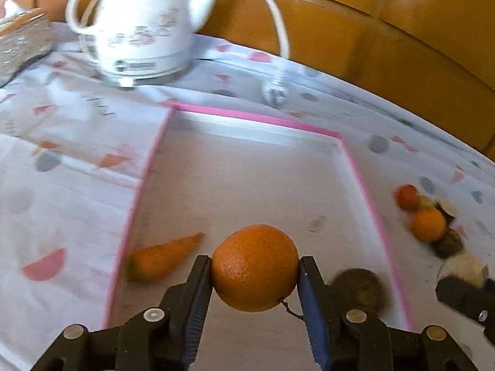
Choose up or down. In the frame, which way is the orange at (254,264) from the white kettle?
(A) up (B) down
(B)
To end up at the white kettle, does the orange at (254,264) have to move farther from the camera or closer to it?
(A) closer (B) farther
(B)
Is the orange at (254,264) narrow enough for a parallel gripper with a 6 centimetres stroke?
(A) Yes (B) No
(A)
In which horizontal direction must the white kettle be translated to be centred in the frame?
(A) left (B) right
(B)
